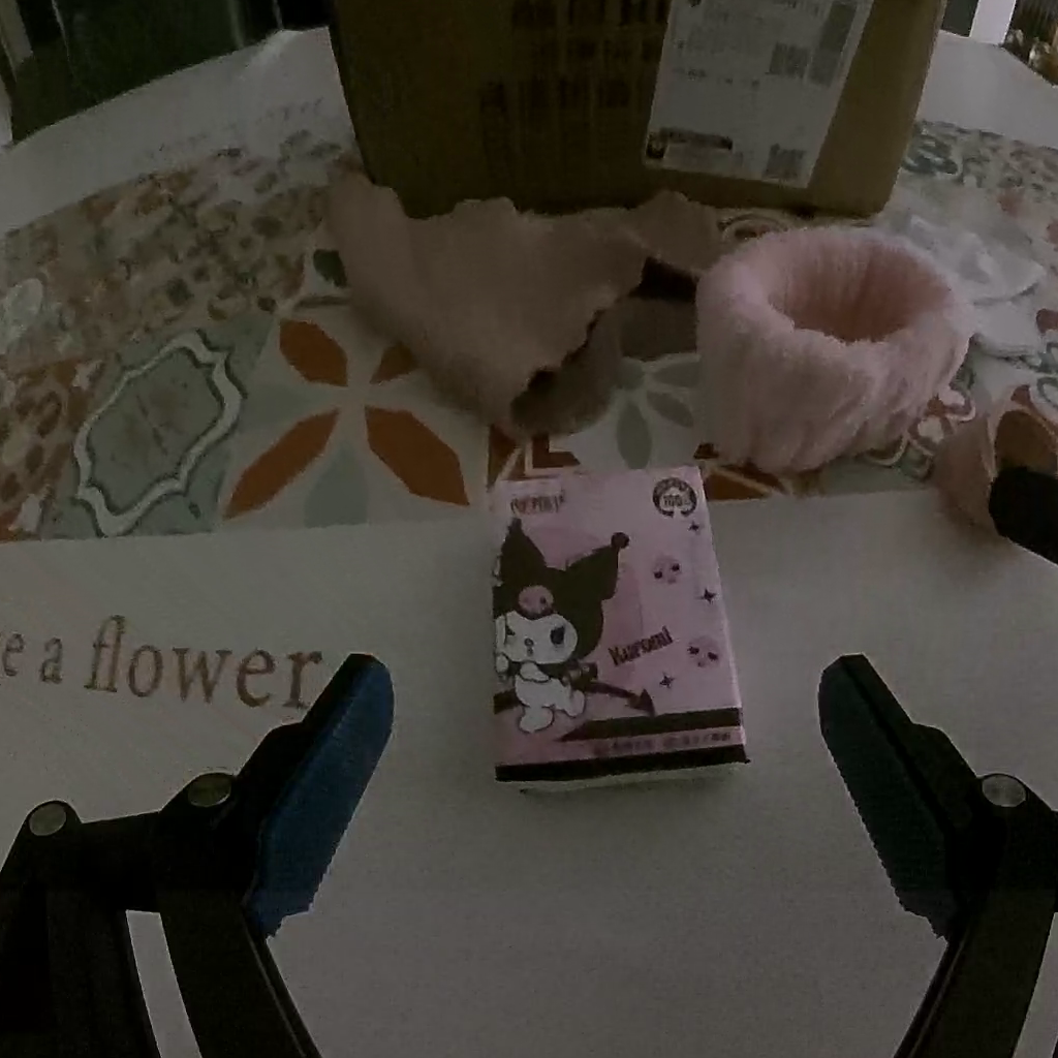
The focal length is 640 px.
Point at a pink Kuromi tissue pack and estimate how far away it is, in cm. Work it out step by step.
Location: (610, 619)
Edges: (495, 638), (725, 611)
Apparent span = sqrt((725 - 495)^2 + (638 - 611)^2) = 232 px
True span: about 5.0 cm
Depth = focal length * true span / apparent span = 640 * 5.0 / 232 = 13.8 cm
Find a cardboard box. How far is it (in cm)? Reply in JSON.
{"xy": [518, 12], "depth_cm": 17.6}
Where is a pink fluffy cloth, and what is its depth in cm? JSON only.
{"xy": [850, 371], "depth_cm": 14.3}
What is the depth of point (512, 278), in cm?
20.9
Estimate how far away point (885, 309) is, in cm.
17.3
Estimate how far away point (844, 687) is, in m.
0.101
